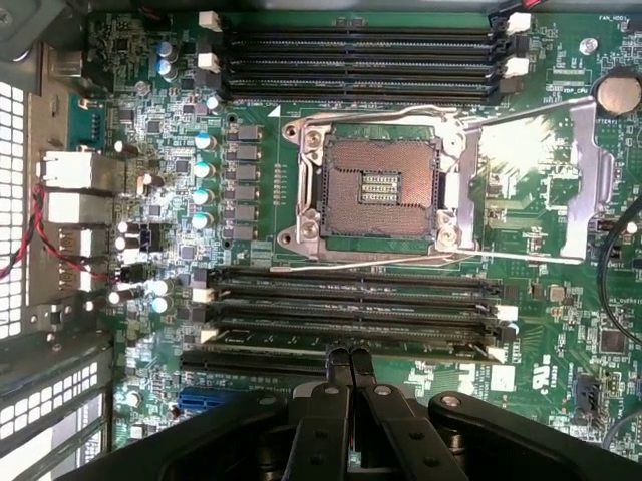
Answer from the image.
From this photo, how wide is the open CPU socket @ [381, 190]? A rough figure will do. Tell me briefly. About 8 centimeters, judging by the image.
What is the depth value of the ram @ [301, 337]? A rough figure will do. Tell me briefly. Approximately 20 centimeters.
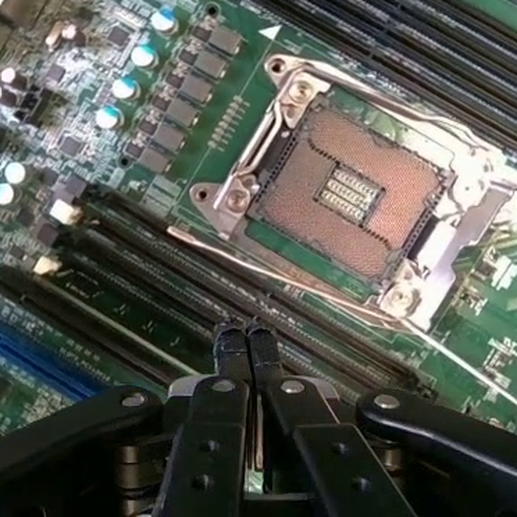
From this photo, how wide is the bare square socket @ [346, 192]? A rough figure will do. Tell me briefly. About 6 centimeters, judging by the image.
What is the depth value of the green motherboard @ [109, 43]? A rough figure will do. Tell me briefly. Approximately 21 centimeters.
